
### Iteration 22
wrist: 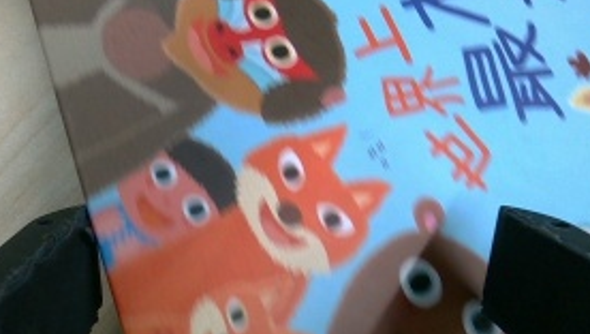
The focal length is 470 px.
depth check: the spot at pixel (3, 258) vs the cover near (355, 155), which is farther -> cover near (355, 155)

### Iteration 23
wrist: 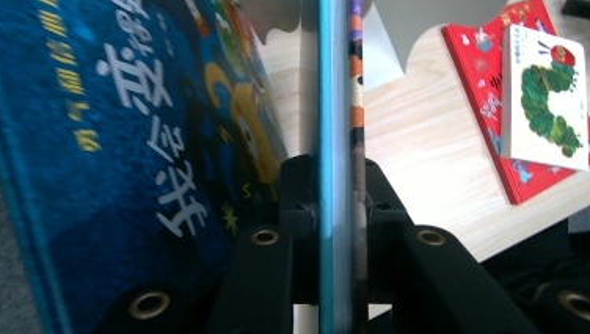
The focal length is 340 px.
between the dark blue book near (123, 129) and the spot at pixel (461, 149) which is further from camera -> spot at pixel (461, 149)
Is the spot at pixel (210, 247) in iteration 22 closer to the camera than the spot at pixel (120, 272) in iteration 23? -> yes
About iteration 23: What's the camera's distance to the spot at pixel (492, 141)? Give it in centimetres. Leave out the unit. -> 43.0
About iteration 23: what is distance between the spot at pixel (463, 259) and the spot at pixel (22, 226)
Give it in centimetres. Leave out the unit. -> 10.2
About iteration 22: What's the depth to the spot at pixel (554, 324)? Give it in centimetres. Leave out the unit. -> 6.8
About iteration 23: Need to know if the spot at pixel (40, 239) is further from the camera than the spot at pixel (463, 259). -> yes
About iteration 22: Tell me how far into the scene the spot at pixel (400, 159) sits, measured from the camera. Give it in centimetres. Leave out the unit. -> 9.6
